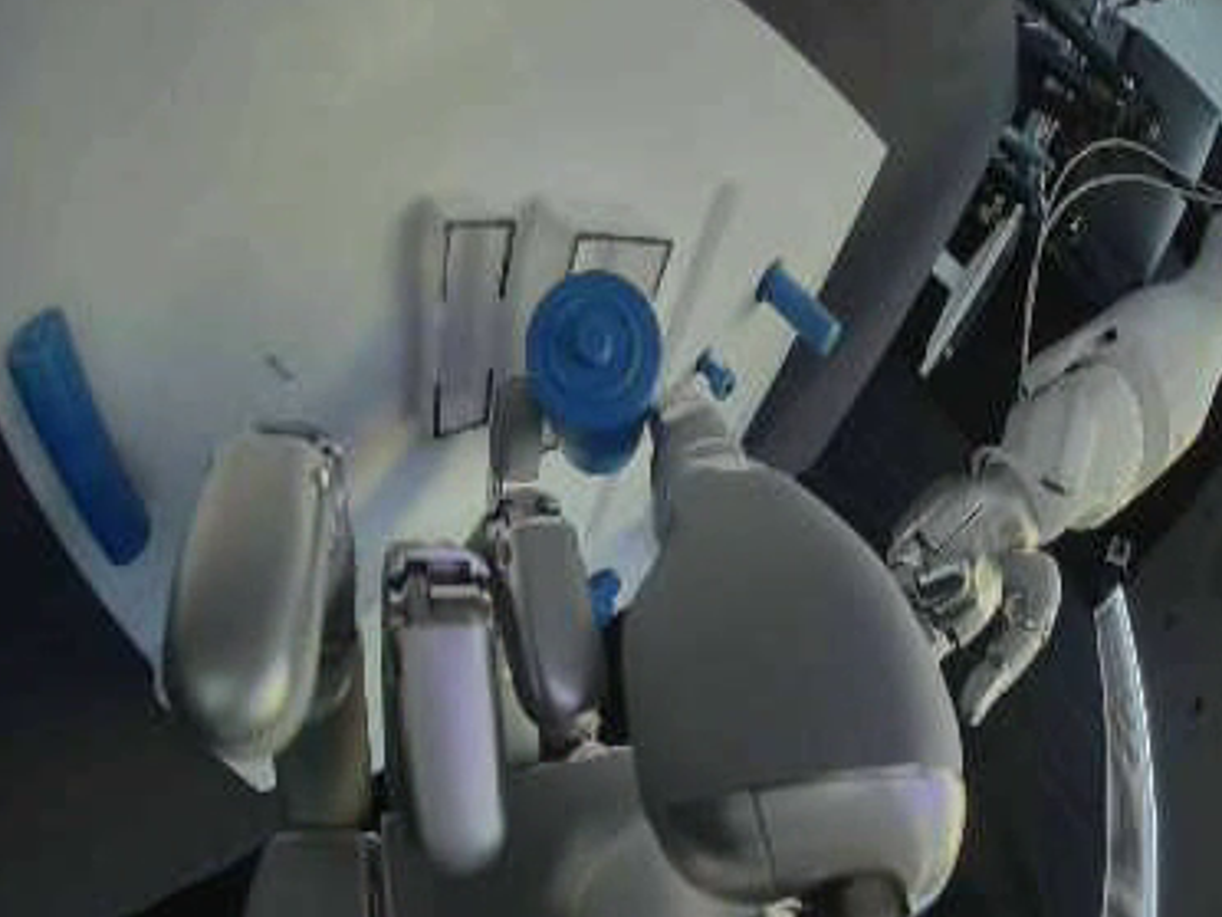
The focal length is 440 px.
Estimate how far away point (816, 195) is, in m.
0.20
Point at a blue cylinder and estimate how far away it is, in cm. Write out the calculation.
Pixel: (813, 320)
Edge pixels: (763, 275), (837, 344)
Span in pixels = sqrt((837 - 763)^2 + (344 - 275)^2) = 101 px
Actual span: about 4.5 cm
Distance = focal length * actual span / span in pixels = 440 * 4.5 / 101 = 19.6 cm
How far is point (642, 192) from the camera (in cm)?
13.4
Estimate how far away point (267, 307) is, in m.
0.08
